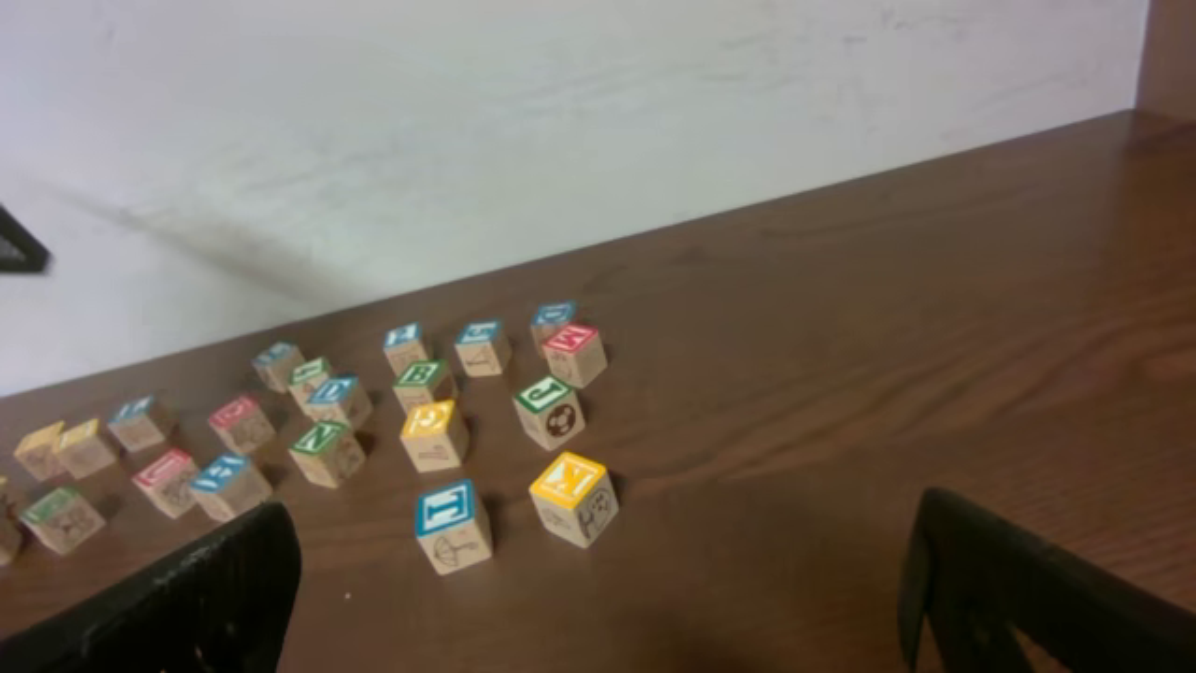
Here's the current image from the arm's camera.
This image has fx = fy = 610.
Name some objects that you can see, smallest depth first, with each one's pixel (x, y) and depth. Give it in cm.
wooden alphabet block: [574, 498]; 29.0 cm
wooden alphabet block: [453, 531]; 29.4 cm
wooden alphabet block: [548, 410]; 36.0 cm
wooden alphabet block: [434, 436]; 36.6 cm
wooden alphabet block: [228, 486]; 37.2 cm
wooden alphabet block: [329, 453]; 38.2 cm
wooden alphabet block: [167, 481]; 39.4 cm
wooden alphabet block: [62, 520]; 39.5 cm
wooden alphabet block: [576, 354]; 40.3 cm
wooden alphabet block: [423, 382]; 41.4 cm
wooden alphabet block: [344, 399]; 42.7 cm
wooden alphabet block: [243, 427]; 44.0 cm
wooden alphabet block: [548, 320]; 44.6 cm
wooden alphabet block: [483, 348]; 44.7 cm
wooden alphabet block: [311, 376]; 46.5 cm
wooden alphabet block: [83, 451]; 46.7 cm
wooden alphabet block: [406, 344]; 46.9 cm
wooden alphabet block: [36, 453]; 47.4 cm
wooden alphabet block: [144, 423]; 48.0 cm
wooden alphabet block: [275, 365]; 50.2 cm

